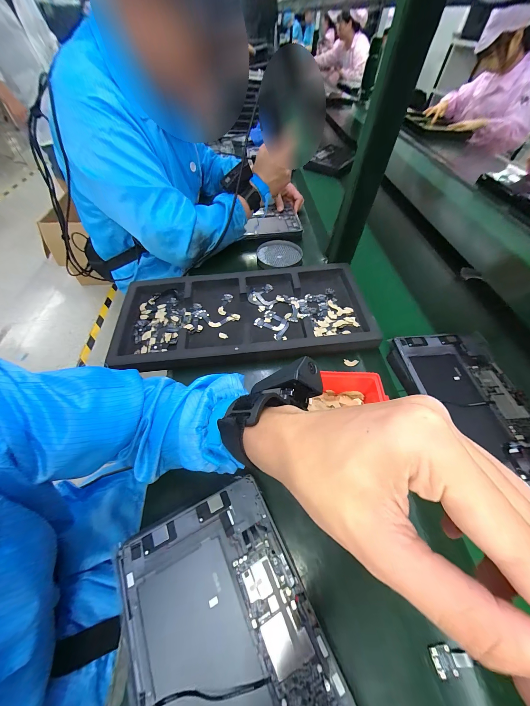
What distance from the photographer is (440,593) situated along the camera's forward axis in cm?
9.1

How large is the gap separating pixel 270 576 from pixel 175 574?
104 mm

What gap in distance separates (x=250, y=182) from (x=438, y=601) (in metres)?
0.673

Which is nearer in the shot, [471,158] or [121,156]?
[121,156]

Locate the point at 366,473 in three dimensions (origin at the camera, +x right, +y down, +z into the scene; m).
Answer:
(0.044, 0.053, 0.107)

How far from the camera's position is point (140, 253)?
2.139 feet

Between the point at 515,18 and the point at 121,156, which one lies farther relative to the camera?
the point at 515,18

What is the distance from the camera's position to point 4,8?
50.22 inches

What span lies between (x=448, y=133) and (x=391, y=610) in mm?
1960

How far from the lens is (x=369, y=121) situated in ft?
1.174

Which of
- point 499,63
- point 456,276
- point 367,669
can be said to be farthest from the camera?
point 499,63

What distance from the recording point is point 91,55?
0.430 m

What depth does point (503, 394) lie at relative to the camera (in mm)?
391

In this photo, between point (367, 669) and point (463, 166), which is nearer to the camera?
point (367, 669)

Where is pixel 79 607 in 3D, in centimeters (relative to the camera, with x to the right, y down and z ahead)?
(-23.1, 31.7, 30.6)

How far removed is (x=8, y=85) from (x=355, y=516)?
253.8cm

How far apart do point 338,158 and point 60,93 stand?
0.958 metres

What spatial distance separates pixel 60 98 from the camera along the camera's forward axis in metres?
0.431

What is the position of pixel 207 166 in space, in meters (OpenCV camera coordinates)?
(-0.181, -0.590, 0.774)

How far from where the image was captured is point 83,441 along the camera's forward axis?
23.2 centimetres

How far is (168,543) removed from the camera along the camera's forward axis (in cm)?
27.9

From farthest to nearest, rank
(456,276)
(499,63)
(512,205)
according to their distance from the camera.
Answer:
(499,63) → (512,205) → (456,276)

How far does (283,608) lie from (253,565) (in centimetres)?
4.5
